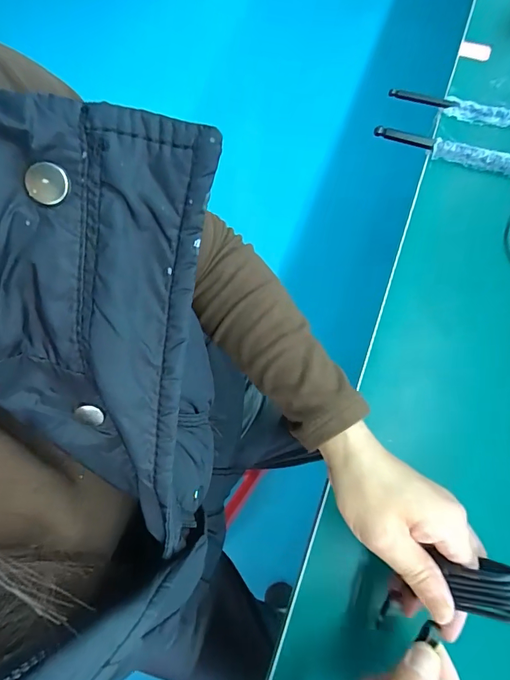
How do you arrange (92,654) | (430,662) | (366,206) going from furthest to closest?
1. (366,206)
2. (430,662)
3. (92,654)

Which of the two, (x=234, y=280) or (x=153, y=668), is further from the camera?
(x=153, y=668)

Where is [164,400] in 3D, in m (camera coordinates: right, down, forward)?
(-0.030, 0.020, 0.128)

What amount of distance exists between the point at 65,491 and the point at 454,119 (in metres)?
0.531

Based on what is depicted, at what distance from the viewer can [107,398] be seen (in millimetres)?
121

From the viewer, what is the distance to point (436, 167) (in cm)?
43.5

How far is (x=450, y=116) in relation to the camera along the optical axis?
0.454 m

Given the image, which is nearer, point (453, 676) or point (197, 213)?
point (197, 213)

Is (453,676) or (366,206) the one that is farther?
(366,206)

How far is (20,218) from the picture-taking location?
106 millimetres

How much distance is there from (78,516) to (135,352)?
11.7 centimetres

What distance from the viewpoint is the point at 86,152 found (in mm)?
105

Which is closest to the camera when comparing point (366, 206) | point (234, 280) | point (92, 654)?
point (92, 654)

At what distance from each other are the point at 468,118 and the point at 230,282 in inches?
14.31

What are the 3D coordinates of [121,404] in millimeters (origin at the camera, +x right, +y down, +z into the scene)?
(-42, 20, 123)

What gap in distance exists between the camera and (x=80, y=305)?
0.375 feet

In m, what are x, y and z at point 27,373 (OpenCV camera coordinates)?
(-0.076, 0.011, 0.130)

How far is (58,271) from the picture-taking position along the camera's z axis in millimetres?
108

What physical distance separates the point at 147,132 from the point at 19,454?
0.453 ft

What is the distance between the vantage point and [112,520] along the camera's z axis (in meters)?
0.215

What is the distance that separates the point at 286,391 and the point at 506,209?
12.77 inches

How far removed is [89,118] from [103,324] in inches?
2.15

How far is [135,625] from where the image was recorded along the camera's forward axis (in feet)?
0.568
